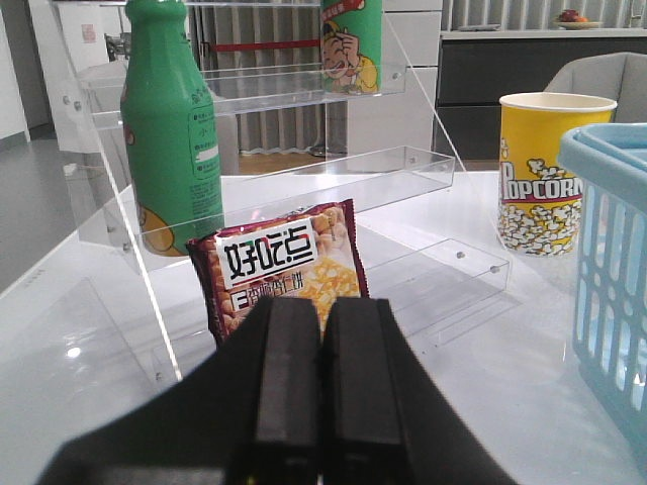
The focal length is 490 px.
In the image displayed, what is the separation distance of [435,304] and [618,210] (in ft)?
0.722

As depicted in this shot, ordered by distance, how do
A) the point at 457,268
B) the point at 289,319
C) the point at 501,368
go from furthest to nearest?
1. the point at 457,268
2. the point at 501,368
3. the point at 289,319

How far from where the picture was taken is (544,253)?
58.7 centimetres

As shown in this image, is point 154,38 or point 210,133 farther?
point 210,133

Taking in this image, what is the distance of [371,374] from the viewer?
84 mm

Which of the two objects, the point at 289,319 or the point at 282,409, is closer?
the point at 282,409

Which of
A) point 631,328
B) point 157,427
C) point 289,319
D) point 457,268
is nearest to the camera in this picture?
point 157,427

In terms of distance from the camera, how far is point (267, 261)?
14.24 inches

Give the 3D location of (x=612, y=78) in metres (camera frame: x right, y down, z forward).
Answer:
(0.896, -0.441, 1.556)

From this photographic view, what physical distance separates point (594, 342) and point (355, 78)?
32.9 centimetres

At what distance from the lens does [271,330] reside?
0.098 m

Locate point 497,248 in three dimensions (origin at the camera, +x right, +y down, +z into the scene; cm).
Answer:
(21.5, 3.5, 61.8)

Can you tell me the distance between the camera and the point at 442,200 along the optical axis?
2.571 feet

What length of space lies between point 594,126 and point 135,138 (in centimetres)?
33.1

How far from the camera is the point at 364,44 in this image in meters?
0.513

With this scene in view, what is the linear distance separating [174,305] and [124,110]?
22.8 cm

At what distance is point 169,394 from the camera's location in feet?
0.243

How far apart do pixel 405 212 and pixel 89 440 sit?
695 mm

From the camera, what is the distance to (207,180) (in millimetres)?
371

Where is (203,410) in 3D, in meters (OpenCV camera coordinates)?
(-0.017, 0.027, 0.071)

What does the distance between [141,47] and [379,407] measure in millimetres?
324

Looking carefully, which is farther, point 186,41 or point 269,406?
point 186,41

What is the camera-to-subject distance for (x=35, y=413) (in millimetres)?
366
